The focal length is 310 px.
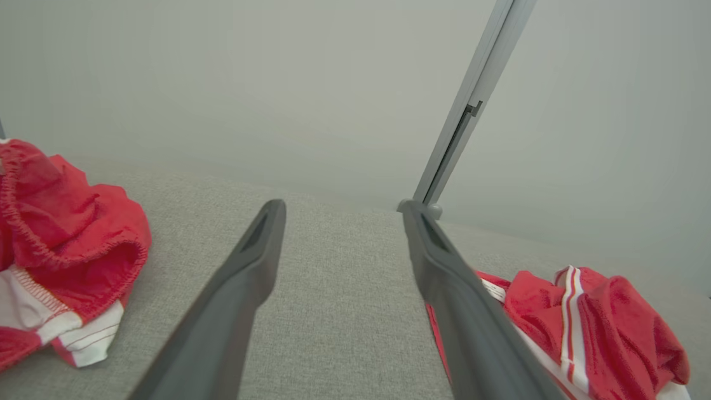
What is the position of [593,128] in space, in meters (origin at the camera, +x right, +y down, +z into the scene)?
(0.519, -0.156, 0.666)

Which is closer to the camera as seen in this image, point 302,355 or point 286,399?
point 286,399

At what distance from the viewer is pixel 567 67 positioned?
23.72 inches

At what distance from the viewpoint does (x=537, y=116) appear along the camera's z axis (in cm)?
65.5

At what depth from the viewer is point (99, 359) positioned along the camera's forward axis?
185mm

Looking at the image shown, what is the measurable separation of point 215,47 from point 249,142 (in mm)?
196

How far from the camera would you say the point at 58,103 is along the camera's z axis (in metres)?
0.625

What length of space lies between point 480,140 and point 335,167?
0.326 metres

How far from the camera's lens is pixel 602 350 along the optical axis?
227mm

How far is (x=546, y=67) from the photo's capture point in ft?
1.978

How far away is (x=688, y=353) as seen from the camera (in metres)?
0.340

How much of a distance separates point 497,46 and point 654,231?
684mm

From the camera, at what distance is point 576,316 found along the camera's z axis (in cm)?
25.6

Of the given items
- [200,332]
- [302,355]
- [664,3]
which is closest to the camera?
[200,332]

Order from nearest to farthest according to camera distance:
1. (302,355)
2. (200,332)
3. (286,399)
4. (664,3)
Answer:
(200,332), (286,399), (302,355), (664,3)

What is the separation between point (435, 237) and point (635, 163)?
0.889 meters

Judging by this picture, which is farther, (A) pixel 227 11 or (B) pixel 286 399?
(A) pixel 227 11

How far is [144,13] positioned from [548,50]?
0.762m

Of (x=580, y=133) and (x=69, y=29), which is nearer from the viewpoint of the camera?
(x=69, y=29)

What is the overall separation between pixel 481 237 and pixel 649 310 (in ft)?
0.703

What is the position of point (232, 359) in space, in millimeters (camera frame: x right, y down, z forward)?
(-25, 33, 65)

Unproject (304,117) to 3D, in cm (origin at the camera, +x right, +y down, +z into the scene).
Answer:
(-10.8, -17.3, 64.8)

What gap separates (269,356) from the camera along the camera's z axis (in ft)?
0.732
